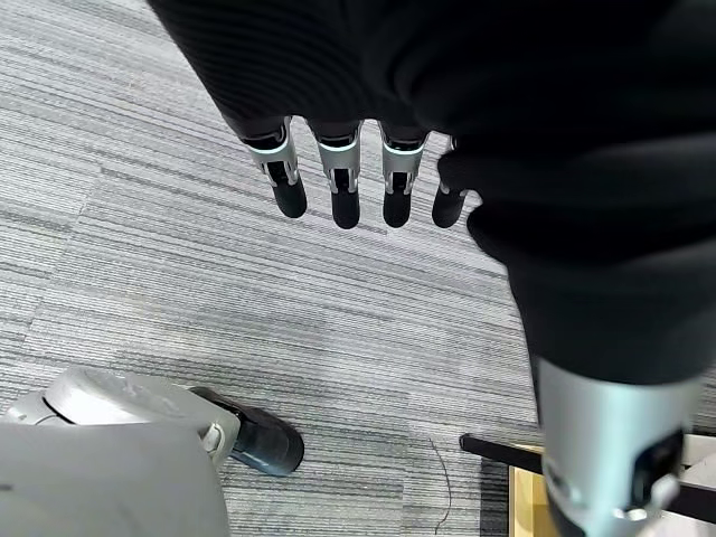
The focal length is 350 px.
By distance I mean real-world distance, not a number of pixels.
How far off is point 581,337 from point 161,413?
21.2 cm

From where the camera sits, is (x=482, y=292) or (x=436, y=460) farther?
(x=482, y=292)

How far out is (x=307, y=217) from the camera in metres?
0.591

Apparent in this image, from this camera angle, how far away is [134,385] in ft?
0.700

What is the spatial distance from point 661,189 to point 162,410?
0.234 meters

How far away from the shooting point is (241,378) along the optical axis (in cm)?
50.1

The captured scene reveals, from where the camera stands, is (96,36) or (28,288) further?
(96,36)

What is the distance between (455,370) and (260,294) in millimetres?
351

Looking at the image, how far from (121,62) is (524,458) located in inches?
33.02

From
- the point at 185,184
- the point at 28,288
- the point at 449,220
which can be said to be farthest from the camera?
the point at 185,184

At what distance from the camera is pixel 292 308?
1.790 ft

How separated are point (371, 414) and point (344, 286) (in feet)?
0.680

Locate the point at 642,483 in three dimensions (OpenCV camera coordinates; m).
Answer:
(0.053, 0.038, 0.068)

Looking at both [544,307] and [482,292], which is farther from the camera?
[482,292]

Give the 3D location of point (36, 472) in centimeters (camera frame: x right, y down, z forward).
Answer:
(-8.8, 4.9, 9.3)

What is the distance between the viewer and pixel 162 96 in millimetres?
562

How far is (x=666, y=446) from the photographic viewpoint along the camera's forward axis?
6.4 cm

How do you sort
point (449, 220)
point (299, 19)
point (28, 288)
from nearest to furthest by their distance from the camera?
point (299, 19), point (449, 220), point (28, 288)

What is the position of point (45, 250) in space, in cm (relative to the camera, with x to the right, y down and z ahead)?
(-42.4, -5.1, 46.4)

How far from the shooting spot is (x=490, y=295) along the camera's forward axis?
66.9cm

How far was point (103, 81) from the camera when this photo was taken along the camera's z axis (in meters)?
0.539

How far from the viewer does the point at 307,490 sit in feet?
1.632

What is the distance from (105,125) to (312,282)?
1.257 feet
